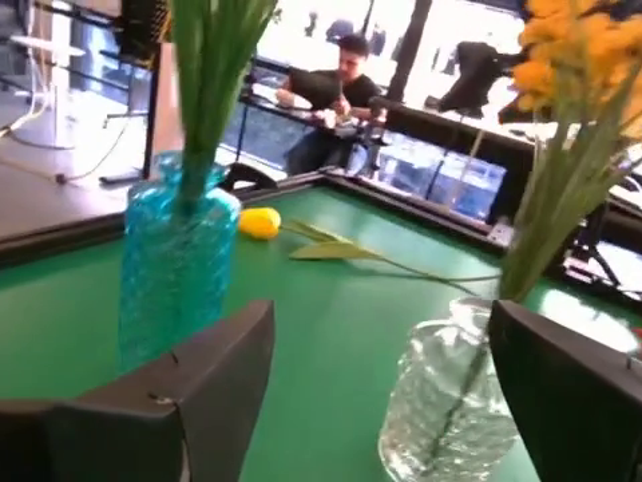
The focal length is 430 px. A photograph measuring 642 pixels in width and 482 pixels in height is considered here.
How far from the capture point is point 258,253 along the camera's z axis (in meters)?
0.438

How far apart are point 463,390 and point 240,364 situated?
0.503ft

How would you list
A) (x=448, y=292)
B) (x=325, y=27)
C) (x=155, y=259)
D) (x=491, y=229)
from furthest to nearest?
(x=325, y=27) > (x=491, y=229) > (x=448, y=292) > (x=155, y=259)

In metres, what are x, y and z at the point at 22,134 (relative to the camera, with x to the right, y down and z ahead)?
(-2.116, -0.752, 3.122)

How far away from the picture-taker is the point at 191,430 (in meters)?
0.066

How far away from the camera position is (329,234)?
50.4 cm

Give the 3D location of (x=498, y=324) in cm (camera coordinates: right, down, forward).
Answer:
(3.9, 1.8, 9.3)

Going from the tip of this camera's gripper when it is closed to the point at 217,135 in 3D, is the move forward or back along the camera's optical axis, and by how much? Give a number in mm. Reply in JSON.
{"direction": "forward", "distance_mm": 87}

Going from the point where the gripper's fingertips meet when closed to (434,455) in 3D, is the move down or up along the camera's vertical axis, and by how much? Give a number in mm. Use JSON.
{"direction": "down", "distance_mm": 92}

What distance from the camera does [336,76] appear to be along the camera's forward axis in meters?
2.414

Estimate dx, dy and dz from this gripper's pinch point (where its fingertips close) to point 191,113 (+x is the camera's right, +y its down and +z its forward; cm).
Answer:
(-6.9, -7.4, 7.7)

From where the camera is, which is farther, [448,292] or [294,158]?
[294,158]

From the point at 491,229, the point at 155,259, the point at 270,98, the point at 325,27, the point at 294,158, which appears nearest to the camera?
the point at 155,259

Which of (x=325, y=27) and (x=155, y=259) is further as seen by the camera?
(x=325, y=27)

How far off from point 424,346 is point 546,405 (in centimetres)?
15.4

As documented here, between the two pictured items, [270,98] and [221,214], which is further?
[270,98]

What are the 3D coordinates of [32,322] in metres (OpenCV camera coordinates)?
(-0.181, 0.051, 0.275)

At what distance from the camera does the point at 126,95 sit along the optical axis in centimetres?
381.4

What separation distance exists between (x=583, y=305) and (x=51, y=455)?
2.006 ft

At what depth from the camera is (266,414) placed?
25.4 centimetres

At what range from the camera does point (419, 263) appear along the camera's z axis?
1.714ft

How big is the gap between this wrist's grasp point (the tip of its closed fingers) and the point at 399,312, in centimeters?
30.1

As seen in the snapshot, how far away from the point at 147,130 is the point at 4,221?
0.777 meters

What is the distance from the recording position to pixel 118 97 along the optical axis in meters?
3.863

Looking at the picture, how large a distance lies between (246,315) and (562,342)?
0.206 feet

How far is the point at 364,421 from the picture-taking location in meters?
0.267

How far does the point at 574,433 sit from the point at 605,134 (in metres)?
0.187
